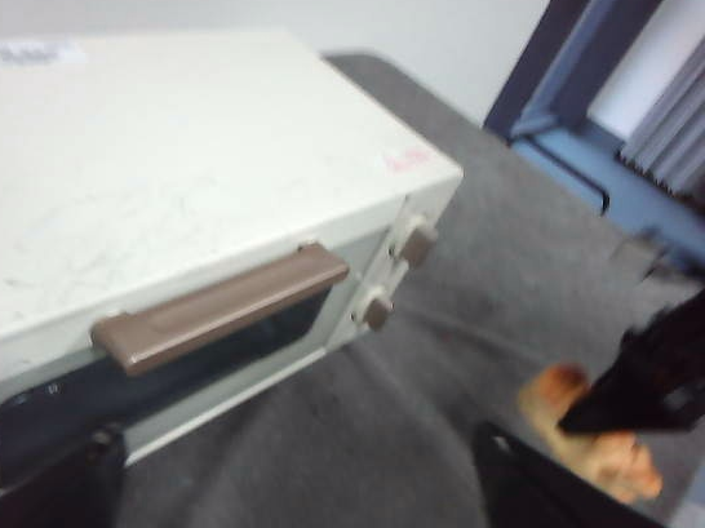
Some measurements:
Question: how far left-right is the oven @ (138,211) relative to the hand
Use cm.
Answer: 7.8 cm left

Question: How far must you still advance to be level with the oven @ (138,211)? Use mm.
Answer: ~168 mm

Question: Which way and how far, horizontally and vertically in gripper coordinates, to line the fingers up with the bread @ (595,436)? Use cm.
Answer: 20.7 cm right, 16.5 cm down

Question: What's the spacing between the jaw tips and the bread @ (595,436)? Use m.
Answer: ~0.366 m

